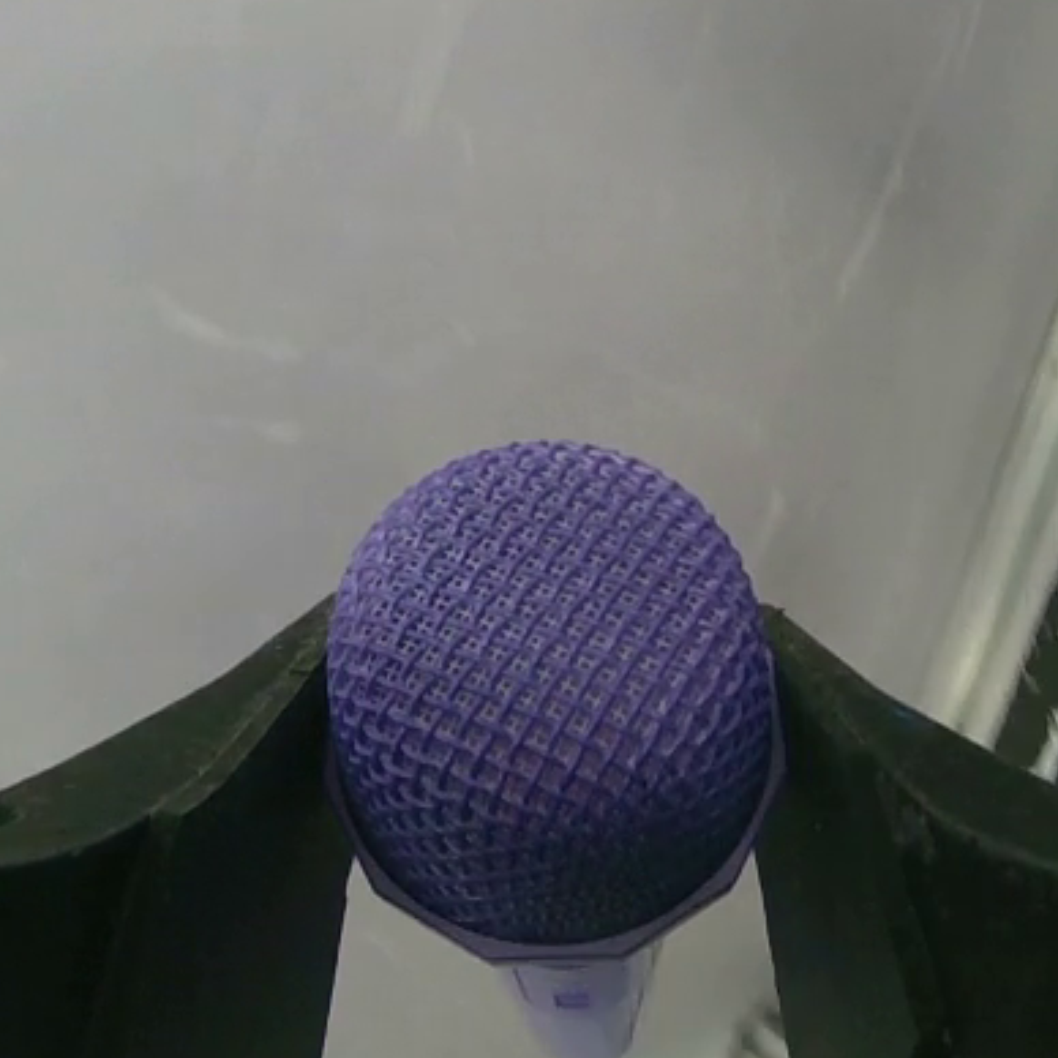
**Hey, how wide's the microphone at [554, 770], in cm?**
5.2 cm

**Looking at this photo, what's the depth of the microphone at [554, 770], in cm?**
10.1 cm

